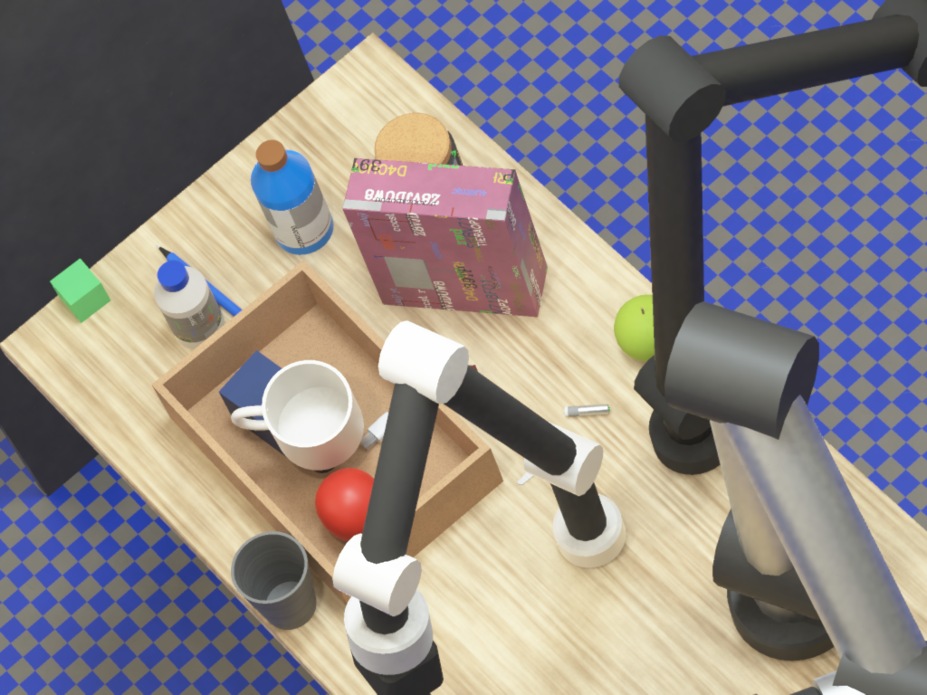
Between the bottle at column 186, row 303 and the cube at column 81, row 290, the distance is 0.14 metres.
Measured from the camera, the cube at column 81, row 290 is 3.66 metres away.
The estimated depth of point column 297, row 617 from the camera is 3.45 metres.
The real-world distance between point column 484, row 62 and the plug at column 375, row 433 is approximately 1.17 metres.
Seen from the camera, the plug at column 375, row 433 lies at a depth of 3.54 metres.
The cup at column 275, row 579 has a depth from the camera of 3.49 metres.
